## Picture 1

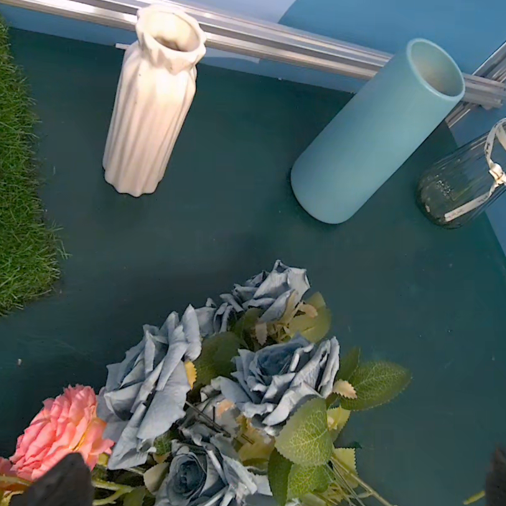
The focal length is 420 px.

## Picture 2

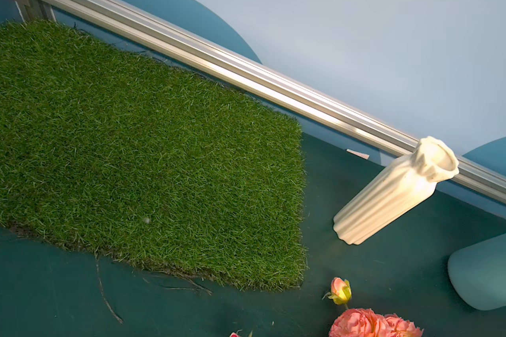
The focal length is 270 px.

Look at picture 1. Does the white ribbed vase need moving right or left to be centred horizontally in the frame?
Right.
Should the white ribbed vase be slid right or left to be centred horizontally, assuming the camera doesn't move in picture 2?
Left.
